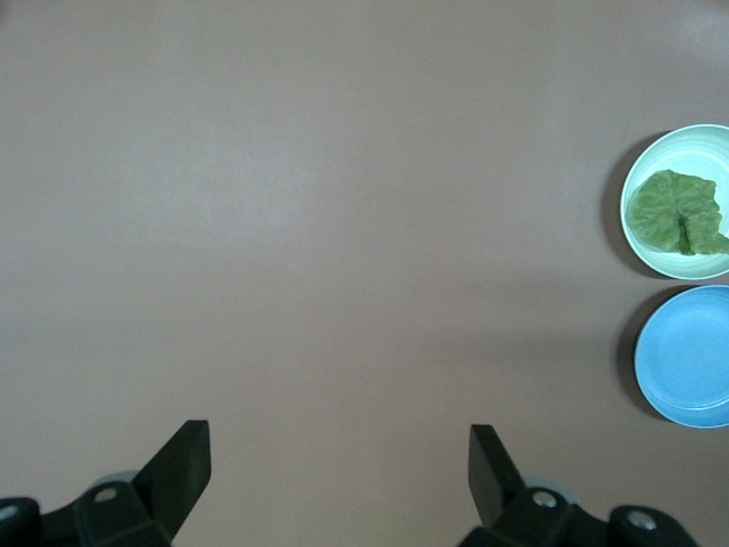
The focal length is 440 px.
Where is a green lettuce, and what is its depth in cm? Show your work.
Position in the image: (674, 215)
Edge pixels: (677, 173), (677, 251)
Span in pixels = 251 − 173 = 78 px
Real span ≈ 10.3 cm
Distance = focal length × real span / span in pixels = 440 × 10.3 / 78 = 58.1 cm
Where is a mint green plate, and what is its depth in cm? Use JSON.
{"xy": [695, 148], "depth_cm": 58.3}
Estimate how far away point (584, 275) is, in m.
0.616
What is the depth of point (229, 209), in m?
0.621
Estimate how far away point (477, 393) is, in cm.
64.1
